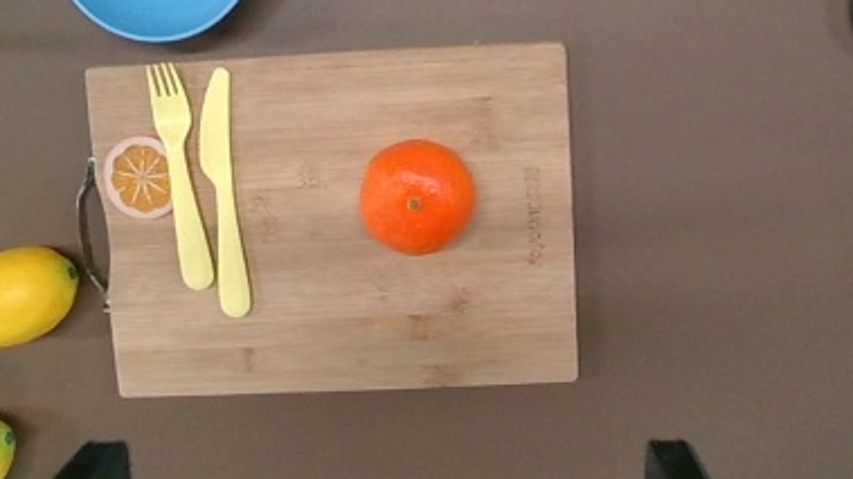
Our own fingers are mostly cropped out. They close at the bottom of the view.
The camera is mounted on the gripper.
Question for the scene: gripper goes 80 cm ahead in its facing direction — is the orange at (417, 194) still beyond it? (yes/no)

no

